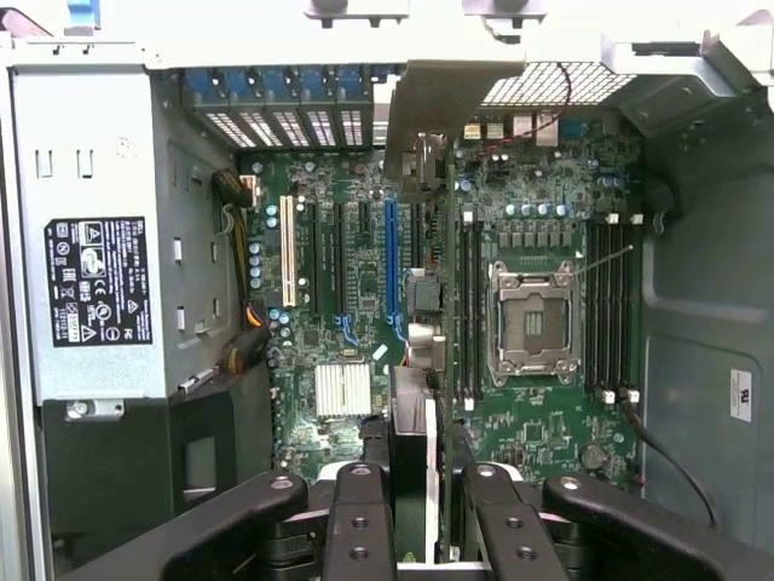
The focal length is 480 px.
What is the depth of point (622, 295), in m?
0.392
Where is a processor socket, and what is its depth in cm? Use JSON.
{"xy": [533, 329], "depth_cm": 39.0}
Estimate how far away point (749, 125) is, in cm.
26.9
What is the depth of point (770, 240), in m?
0.257
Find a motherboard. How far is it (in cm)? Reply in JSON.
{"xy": [351, 260], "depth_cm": 38.6}
